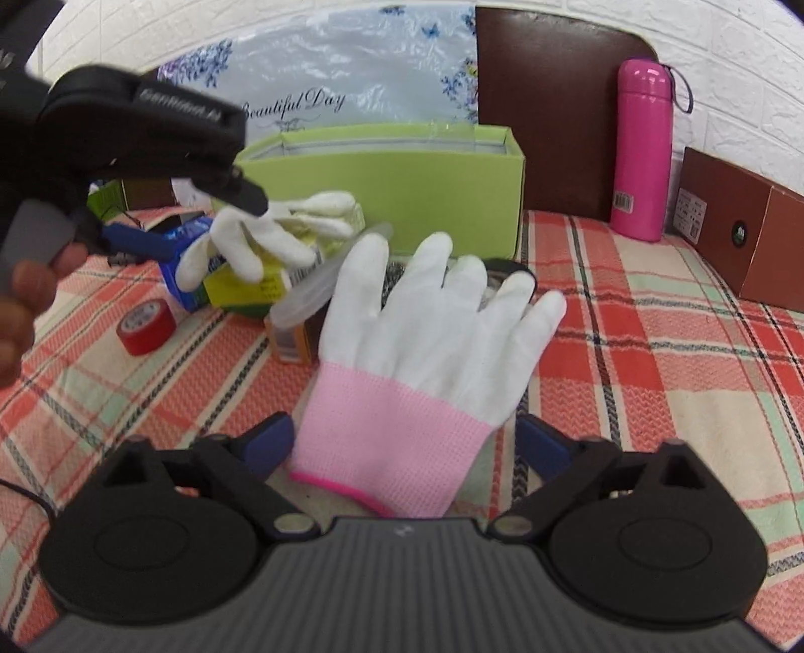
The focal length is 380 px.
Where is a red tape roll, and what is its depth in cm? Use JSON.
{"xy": [146, 327], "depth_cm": 21.3}
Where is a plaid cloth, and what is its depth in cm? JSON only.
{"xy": [654, 354], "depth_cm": 20.1}
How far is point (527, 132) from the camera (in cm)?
36.0
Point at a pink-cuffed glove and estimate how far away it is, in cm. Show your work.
Pixel: (417, 379)
Edges: (322, 333), (503, 422)
Size in the image = √((503 - 322)² + (422 - 333)²) = 202 px
Real size ≈ 8.9 cm
Distance from the camera = focal length · real size / size in the image = 380 · 8.9 / 202 = 16.7 cm
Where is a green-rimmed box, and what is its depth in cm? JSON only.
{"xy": [456, 180], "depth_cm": 25.7}
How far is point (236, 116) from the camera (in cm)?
11.9
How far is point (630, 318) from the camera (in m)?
0.233
